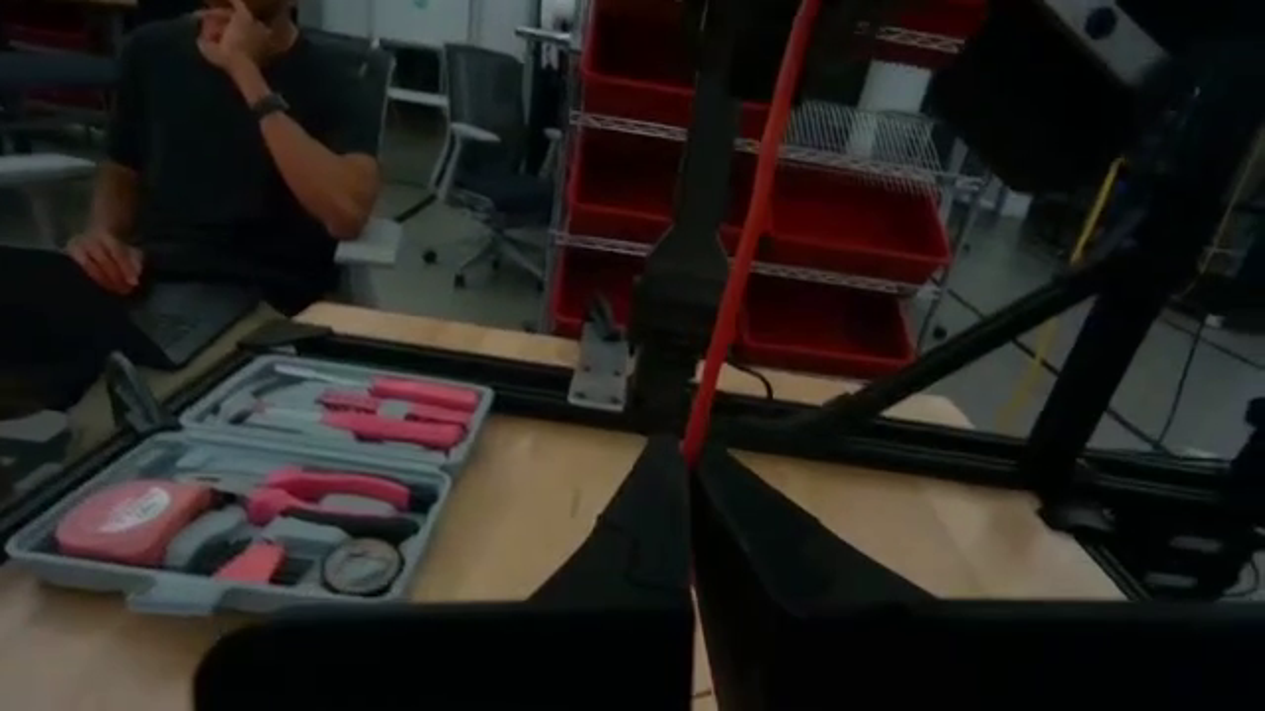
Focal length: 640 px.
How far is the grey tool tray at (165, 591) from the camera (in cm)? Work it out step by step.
True size ≈ 20.8 cm
Opposite edges: (45, 512), (427, 541)
Apparent size = sqrt((427 - 45)^2 + (541 - 512)^2) = 383 px
Depth = focal length * true size / apparent size = 640 * 20.8 / 383 = 34.8 cm
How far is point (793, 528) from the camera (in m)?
0.073
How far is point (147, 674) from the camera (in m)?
0.305
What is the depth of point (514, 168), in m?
3.056
